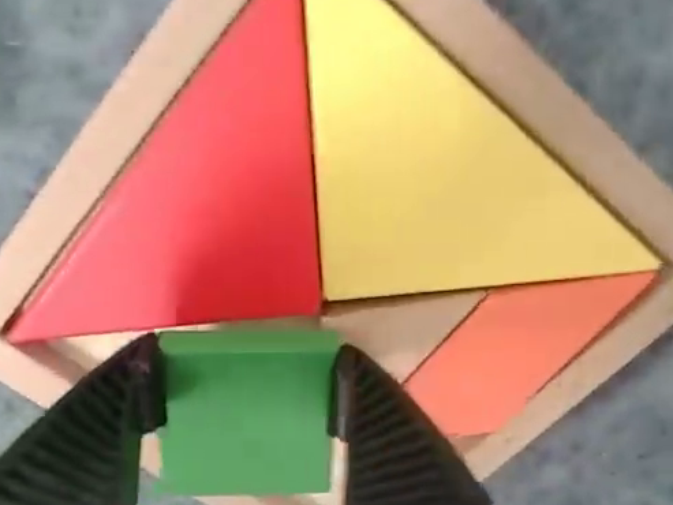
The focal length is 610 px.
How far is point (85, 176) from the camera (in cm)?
12.0
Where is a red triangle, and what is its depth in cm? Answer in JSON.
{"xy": [213, 223], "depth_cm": 12.2}
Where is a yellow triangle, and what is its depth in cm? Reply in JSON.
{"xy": [433, 168], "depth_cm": 11.6}
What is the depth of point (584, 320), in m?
0.13
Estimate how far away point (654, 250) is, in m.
0.13
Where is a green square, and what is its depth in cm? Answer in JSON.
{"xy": [245, 427], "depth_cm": 12.5}
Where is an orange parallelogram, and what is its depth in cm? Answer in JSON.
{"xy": [515, 345], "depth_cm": 13.4}
